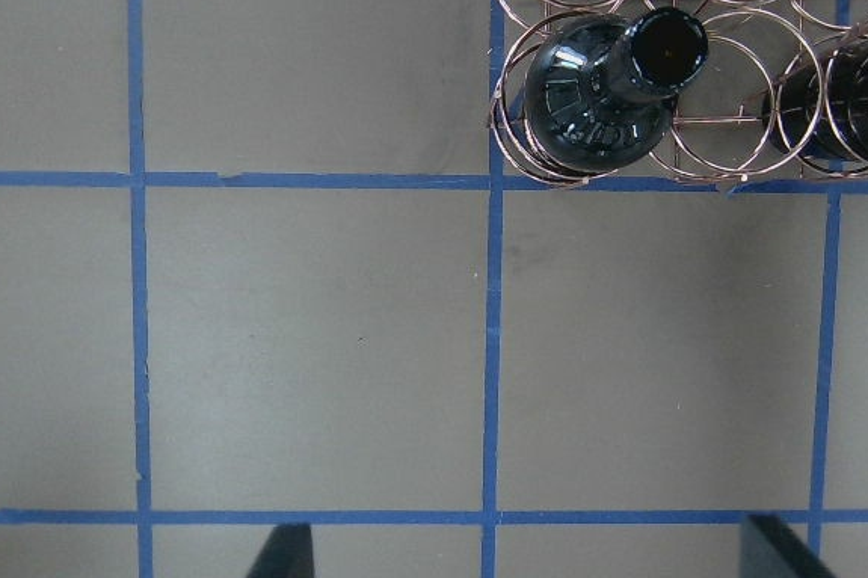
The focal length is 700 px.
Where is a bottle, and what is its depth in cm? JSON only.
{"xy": [609, 76], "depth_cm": 26.0}
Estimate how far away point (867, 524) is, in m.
0.509
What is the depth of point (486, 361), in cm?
49.1
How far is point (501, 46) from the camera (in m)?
0.473
